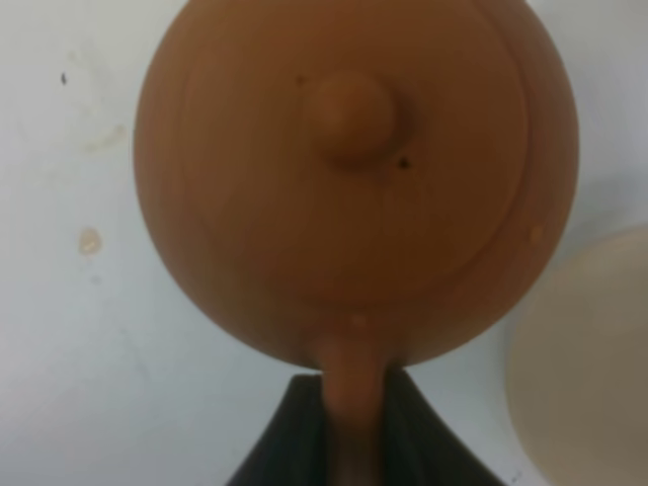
(1) Camera distance of point 612,378, in inches?
Solution: 8.6 inches
(2) Please report the distance between the lens and point 110,269. Answer in inches.
Solution: 10.6 inches
(3) From where this photo was taken, how far away is point 9,250, in inches?
Solution: 11.1 inches
